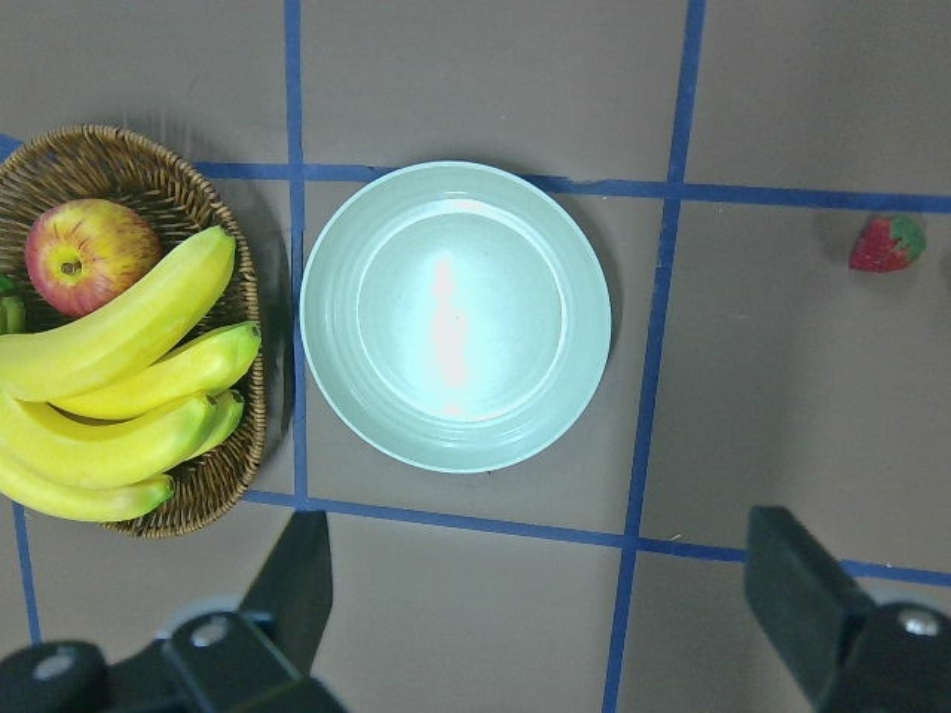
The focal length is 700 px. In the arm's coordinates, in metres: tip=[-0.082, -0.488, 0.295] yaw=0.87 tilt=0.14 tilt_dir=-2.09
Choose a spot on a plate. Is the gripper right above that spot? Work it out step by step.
Plate: at (456, 308)
Going straight down, the gripper lands at: (576, 313)
Offset right in the picture ≈ -0.077 m
Offset up in the picture ≈ 0.002 m
Picture right, in the arm's axes = (cos(yaw), sin(yaw)) = (cos(0.87), sin(0.87)) = (0.645, 0.764)
Picture up, in the arm's axes = (-sin(yaw), cos(yaw)) = (-0.764, 0.645)
Move = offset right × picture right + offset up × picture up = -0.077 × (0.645, 0.764) + 0.002 × (-0.764, 0.645) = (-0.051, -0.058) m
Target = tip + move = (-0.082, -0.488) + (-0.051, -0.058) = (-0.133, -0.546) m
Length of the move = √((-0.051)² + (-0.058)²) = 0.077 m
Lined up (within 0.02 m)? 0.077 ≥ 0.02, so no
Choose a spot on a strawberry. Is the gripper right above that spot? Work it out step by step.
Strawberry: at (889, 244)
Going straight down, the gripper lands at: (576, 313)
Offset right in the picture ≈ 0.168 m
Offset up in the picture ≈ 0.041 m
Picture right, in the arm's axes = (cos(yaw), sin(yaw)) = (cos(0.87), sin(0.87)) = (0.645, 0.764)
Picture up, in the arm's axes = (-sin(yaw), cos(yaw)) = (-0.764, 0.645)
Move = offset right × picture right + offset up × picture up = 0.168 × (0.645, 0.764) + 0.041 × (-0.764, 0.645) = (0.077, 0.155) m
Target = tip + move = (-0.082, -0.488) + (0.077, 0.155) = (-0.005, -0.333) m
Length of the move = √(0.077² + 0.155²) = 0.173 m
Lined up (within 0.02 m)? 0.173 ≥ 0.02, so no
